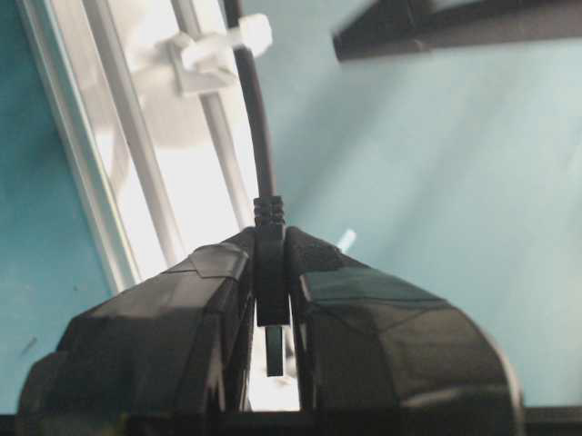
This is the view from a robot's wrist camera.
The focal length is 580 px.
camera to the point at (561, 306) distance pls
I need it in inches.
Roughly 14.5 inches.
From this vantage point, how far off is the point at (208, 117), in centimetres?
19.9 centimetres from the camera.
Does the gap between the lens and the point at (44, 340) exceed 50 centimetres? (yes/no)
No
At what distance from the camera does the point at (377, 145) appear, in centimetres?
It's 28.4 centimetres away.
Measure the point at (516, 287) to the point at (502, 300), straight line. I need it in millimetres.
16 millimetres or so.
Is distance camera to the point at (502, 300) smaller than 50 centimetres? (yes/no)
Yes
